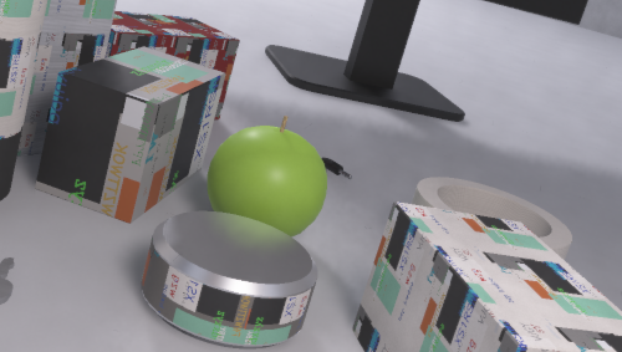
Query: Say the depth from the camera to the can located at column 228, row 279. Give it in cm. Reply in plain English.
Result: About 40.4 cm from the camera.
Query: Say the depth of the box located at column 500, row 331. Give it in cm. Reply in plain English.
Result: About 34.1 cm from the camera.
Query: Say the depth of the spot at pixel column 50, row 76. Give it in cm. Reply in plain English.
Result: About 55.2 cm from the camera.
